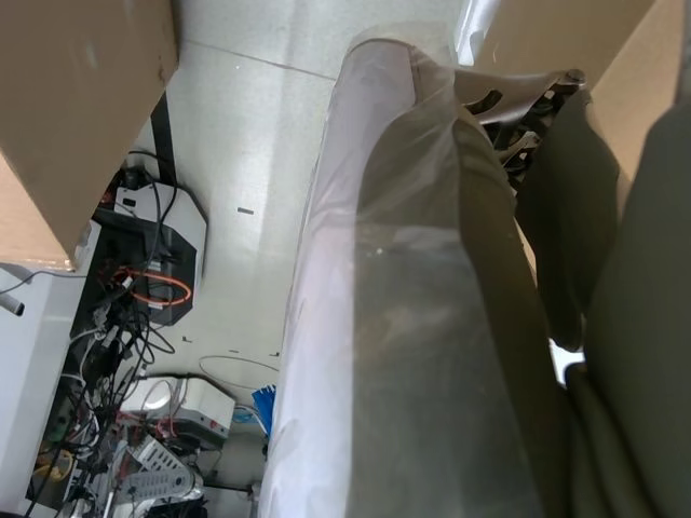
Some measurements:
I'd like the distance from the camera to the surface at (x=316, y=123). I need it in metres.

0.82 m

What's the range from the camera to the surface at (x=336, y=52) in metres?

0.68 m

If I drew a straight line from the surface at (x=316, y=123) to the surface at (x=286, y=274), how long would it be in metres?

0.64 m

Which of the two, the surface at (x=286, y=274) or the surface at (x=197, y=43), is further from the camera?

the surface at (x=286, y=274)

